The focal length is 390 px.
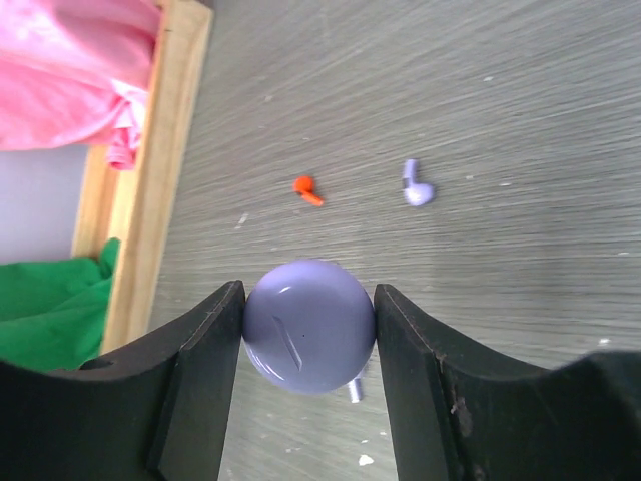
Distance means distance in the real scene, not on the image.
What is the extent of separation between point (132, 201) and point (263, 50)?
9.48 inches

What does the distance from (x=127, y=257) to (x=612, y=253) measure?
0.492 meters

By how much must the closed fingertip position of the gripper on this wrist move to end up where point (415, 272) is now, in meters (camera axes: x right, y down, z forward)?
(0.067, 0.000, 0.104)

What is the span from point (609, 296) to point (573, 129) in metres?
0.083

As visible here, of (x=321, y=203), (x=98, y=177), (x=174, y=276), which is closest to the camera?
(x=321, y=203)

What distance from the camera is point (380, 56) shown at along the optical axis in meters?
0.286

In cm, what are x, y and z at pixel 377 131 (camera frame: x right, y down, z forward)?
(4.5, -8.2, 28.4)

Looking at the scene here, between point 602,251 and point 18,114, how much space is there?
2.178 feet

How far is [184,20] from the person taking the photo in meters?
0.452

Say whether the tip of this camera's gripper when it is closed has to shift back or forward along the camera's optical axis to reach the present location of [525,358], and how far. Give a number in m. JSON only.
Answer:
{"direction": "forward", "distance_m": 0.054}

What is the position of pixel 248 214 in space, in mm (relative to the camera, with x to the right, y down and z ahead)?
(-66, -30, 391)

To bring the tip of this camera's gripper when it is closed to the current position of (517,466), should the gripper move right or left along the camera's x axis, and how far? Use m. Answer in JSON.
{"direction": "right", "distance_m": 0.030}

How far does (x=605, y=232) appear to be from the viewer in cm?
18.3

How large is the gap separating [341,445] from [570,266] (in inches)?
7.82

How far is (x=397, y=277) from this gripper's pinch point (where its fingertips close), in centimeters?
12.8

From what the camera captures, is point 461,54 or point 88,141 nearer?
point 461,54

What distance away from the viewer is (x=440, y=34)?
0.825 ft

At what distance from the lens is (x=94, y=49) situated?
1.361ft

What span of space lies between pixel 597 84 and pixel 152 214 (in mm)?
467

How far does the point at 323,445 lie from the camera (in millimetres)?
301

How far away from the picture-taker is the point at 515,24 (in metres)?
0.218

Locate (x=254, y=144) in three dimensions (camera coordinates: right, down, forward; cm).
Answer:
(-6.0, -10.0, 39.2)

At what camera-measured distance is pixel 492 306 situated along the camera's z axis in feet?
0.715

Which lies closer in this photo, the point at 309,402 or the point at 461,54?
the point at 461,54

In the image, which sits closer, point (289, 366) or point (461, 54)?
point (289, 366)

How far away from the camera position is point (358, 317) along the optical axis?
0.443 ft

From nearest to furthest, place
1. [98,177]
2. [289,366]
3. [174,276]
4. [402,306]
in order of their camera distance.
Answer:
[402,306], [289,366], [174,276], [98,177]
